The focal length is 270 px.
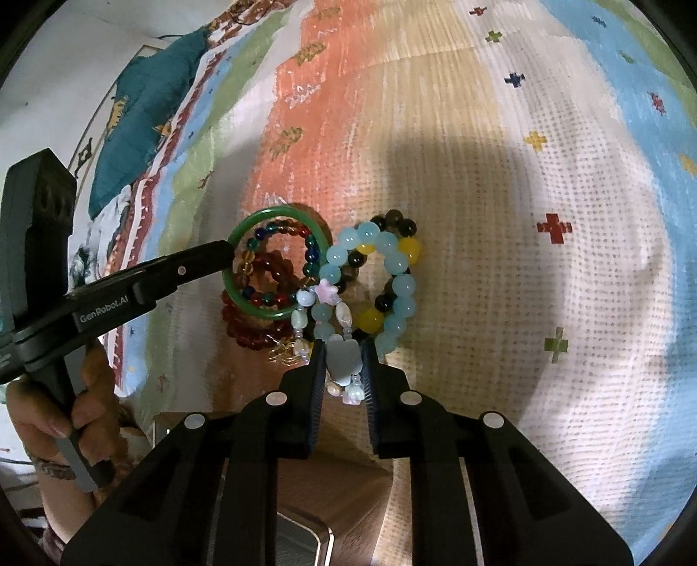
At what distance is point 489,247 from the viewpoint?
11.7 centimetres

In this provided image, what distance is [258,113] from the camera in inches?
9.51

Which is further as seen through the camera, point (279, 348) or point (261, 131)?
point (261, 131)

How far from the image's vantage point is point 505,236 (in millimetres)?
114

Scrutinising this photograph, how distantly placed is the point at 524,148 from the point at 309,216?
0.139 m

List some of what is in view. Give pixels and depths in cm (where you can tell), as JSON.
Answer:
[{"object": "flat grey charm", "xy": [343, 358], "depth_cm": 11.5}, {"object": "dark red bead bracelet", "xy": [257, 322]}, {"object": "multicoloured bead bracelet", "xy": [279, 243]}, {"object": "pale blue bead bracelet", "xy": [392, 261]}, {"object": "wooden box", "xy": [330, 492], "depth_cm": 9.2}, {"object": "black-and-yellow bead bracelet", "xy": [409, 248]}]

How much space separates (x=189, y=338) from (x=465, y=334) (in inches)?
9.09

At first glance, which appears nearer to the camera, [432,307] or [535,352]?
[535,352]

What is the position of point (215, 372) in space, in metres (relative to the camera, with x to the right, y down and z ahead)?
(-0.110, 0.073, 0.198)

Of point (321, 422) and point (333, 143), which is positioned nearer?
point (321, 422)

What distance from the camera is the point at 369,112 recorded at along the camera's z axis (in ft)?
0.544

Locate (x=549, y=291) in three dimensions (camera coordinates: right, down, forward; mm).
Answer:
(93, 3, 97)

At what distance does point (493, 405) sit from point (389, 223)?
10.6 cm

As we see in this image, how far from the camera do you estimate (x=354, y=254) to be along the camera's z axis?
0.477 ft

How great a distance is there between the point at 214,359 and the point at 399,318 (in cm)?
16.2

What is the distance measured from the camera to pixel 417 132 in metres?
0.145

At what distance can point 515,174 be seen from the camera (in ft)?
0.374

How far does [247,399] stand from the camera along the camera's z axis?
18.0 cm
